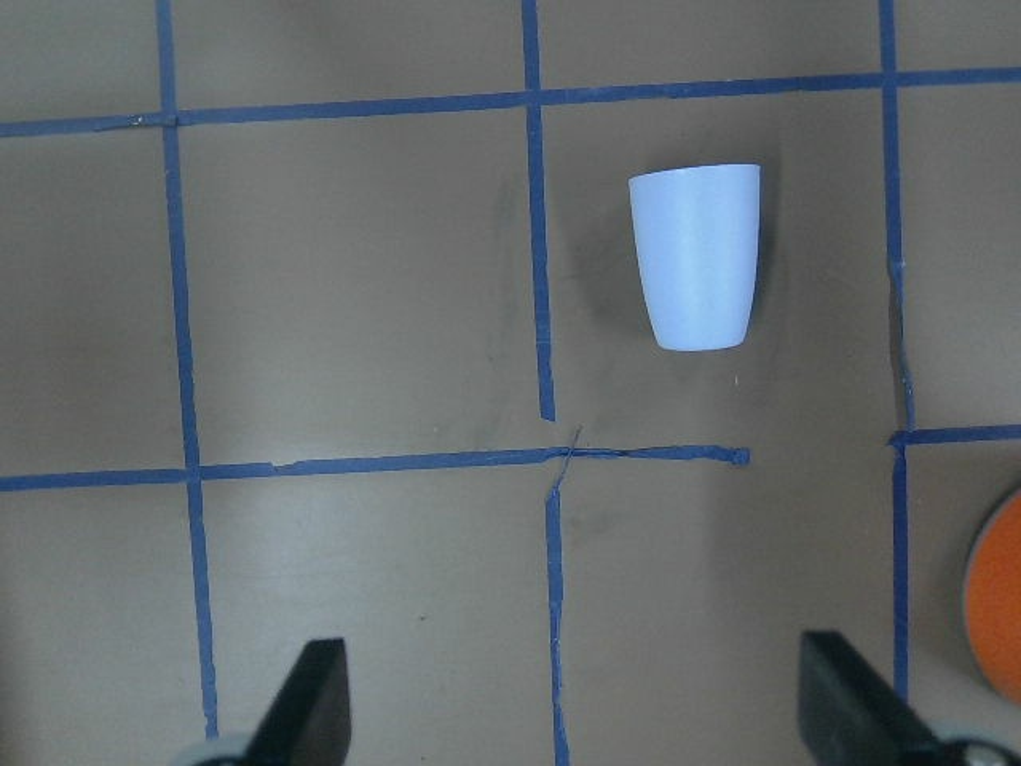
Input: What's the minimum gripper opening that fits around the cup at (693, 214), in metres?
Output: 0.070
